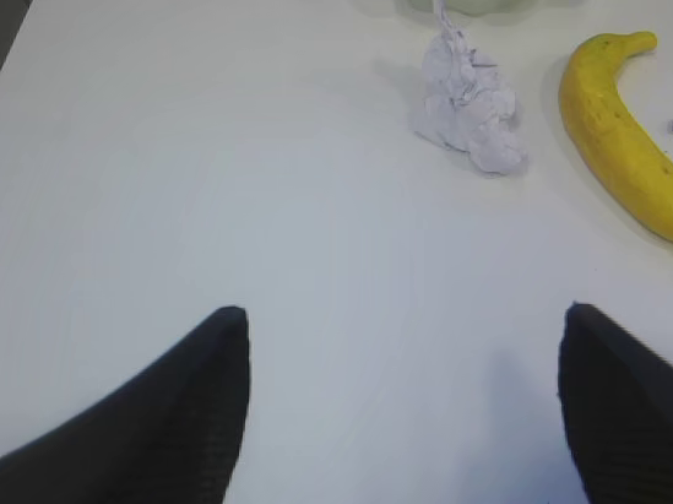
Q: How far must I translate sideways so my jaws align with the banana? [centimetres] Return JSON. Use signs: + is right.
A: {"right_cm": 14.0}
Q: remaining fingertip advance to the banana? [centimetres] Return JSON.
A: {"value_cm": 27.3}
